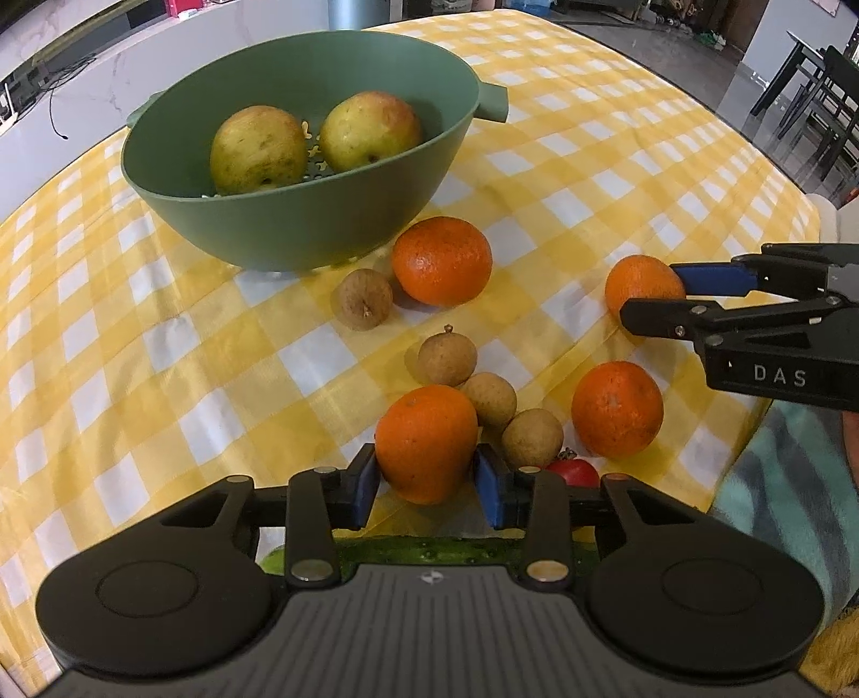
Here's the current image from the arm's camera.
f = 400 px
Is there a green bowl in this image? Reply YES or NO.
YES
Where along the depth axis is the orange @ (424, 441), counting from the camera? Reply in plain English.
The distance from the camera to the orange @ (424, 441) comes out to 12.8 cm.
Find the green cucumber and give the pixel.
(419, 553)
